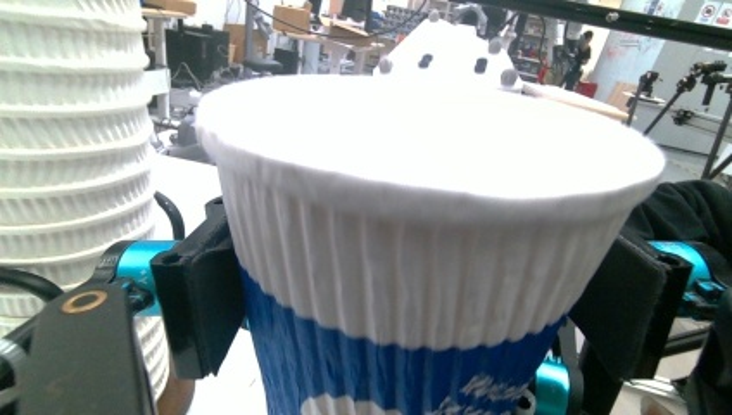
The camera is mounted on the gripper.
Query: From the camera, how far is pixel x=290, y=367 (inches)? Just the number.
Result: 3
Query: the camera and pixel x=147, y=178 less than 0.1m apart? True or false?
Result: False
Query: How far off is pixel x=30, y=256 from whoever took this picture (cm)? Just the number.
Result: 14
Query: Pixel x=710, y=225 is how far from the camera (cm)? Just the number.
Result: 32
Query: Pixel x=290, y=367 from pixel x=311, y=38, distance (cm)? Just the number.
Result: 260
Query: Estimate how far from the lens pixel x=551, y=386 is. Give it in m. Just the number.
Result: 0.10
